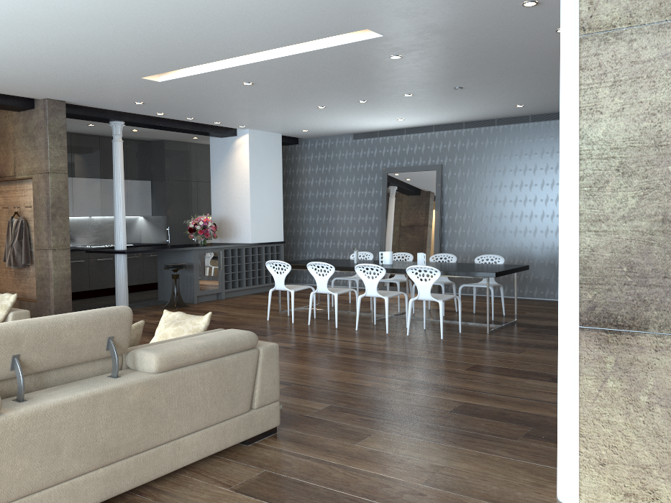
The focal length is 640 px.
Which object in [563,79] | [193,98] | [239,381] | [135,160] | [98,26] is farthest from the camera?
[135,160]

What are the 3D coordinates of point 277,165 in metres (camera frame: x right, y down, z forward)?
(-1.11, -1.63, 12.07)

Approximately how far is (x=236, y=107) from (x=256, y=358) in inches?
234

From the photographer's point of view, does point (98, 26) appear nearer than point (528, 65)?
Yes

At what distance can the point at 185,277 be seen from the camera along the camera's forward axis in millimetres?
10567

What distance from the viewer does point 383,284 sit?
38.8 ft

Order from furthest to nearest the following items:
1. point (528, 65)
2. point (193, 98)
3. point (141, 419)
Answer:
point (193, 98) > point (528, 65) > point (141, 419)

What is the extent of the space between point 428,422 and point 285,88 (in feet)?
16.1

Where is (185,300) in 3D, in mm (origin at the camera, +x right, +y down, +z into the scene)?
(-2490, 819, 10586)

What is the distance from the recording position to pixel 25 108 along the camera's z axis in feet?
27.3

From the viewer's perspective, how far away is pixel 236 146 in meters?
11.6

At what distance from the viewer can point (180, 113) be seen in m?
9.56

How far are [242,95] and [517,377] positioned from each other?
16.4 ft

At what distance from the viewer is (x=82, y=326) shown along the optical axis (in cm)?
313

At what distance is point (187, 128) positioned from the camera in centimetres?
1058

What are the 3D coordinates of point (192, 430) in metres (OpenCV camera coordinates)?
(-0.79, 0.99, 3.52)

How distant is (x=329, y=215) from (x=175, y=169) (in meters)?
3.27

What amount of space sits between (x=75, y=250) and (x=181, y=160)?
3.03 meters

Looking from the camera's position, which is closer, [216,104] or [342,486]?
[342,486]

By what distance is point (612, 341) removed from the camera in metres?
2.18

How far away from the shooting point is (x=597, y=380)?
7.28 ft

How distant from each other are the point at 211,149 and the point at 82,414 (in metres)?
9.44

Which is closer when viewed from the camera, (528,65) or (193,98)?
(528,65)
